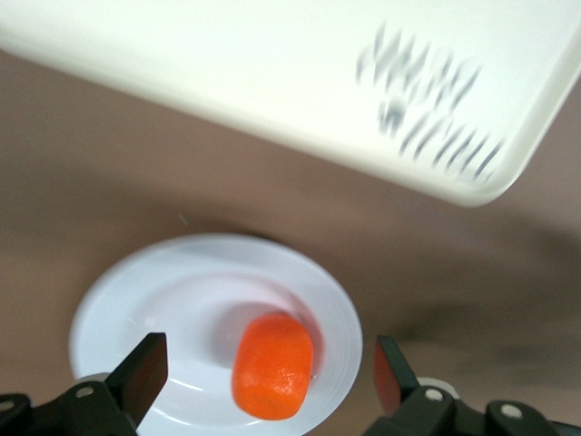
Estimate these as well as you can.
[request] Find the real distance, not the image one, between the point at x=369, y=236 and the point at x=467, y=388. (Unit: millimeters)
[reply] 203
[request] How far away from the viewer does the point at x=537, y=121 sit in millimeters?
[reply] 245
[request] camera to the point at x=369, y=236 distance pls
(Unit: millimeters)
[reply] 274
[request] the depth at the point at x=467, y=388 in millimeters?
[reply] 345
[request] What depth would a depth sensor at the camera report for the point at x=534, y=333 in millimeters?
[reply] 325
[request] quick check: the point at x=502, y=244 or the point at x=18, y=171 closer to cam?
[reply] point at x=18, y=171
